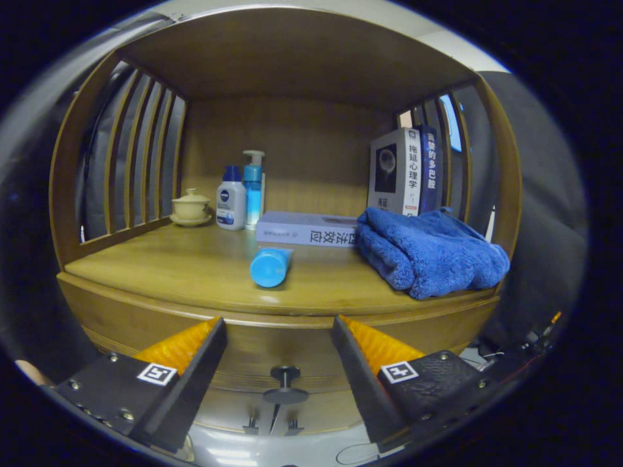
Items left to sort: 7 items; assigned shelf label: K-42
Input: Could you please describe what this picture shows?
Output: A two-jawed gripper faces a wooden shelf compartment holding books, toiletries, a lidded cup and a blue cloth.
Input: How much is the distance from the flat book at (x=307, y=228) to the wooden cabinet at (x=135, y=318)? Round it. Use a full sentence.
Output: Going straight from the flat book at (x=307, y=228) to the wooden cabinet at (x=135, y=318) covers 11 inches.
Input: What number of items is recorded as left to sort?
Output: 7 items
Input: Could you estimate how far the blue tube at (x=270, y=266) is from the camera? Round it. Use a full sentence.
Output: From the viewpoint of this photo, the blue tube at (x=270, y=266) is 7 inches away.
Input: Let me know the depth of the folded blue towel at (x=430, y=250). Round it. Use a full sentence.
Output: The estimated depth of the folded blue towel at (x=430, y=250) from the camera is 7 inches.
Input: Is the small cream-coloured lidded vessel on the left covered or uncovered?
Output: The vessel is covered by its lid.
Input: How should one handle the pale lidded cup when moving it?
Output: Gently, keeping the lid steady.
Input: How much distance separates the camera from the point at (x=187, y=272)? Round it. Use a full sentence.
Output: In this image, the depth of the point at (x=187, y=272) is roughly 7 inches.
